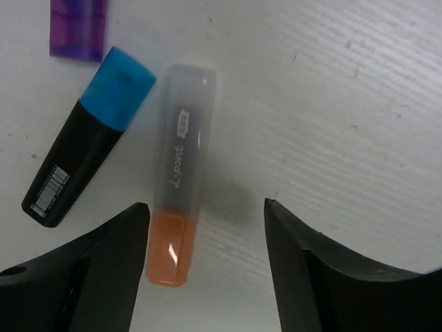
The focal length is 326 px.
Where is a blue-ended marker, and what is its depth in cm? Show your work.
Pixel: (88, 147)
Opposite edges: (63, 126), (108, 154)
Span in pixels = sqrt((108 - 63)^2 + (154 - 126)^2) = 53 px
Real span ≈ 2.7 cm
Depth = focal length * real span / span in pixels = 326 * 2.7 / 53 = 16.6 cm
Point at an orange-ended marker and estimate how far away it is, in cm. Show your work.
Pixel: (177, 176)
Opposite edges: (162, 284), (193, 66)
Span in pixels = sqrt((193 - 162)^2 + (284 - 66)^2) = 220 px
Real span ≈ 11.5 cm
Depth = focal length * real span / span in pixels = 326 * 11.5 / 220 = 17.0 cm
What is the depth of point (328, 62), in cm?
15.4
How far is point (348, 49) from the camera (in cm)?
15.1
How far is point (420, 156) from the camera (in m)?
0.158
